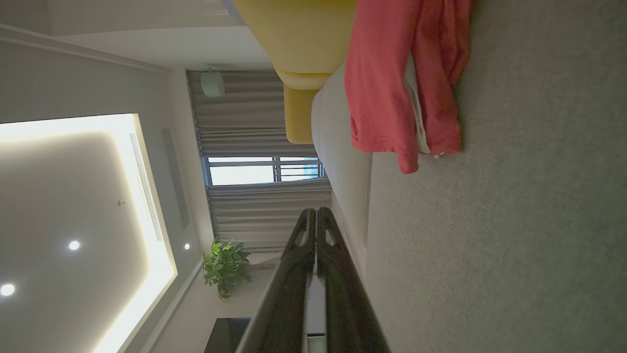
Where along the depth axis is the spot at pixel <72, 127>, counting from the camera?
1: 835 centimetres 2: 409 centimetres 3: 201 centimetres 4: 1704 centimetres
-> 3: 201 centimetres
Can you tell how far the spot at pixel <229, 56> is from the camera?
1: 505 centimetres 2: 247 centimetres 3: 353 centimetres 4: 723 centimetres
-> 2: 247 centimetres
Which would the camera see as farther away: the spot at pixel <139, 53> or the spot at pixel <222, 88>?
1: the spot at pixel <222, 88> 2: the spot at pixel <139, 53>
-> 1: the spot at pixel <222, 88>
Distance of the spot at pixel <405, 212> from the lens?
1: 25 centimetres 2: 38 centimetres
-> 1: 25 centimetres
